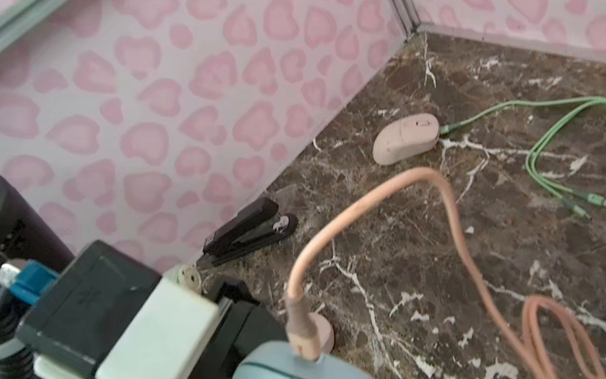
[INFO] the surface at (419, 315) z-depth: 0.446 m
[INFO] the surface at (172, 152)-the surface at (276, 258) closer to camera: the surface at (276, 258)
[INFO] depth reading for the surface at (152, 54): 0.669 m
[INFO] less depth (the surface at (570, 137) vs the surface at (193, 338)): the surface at (193, 338)
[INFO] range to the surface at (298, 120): 0.824 m
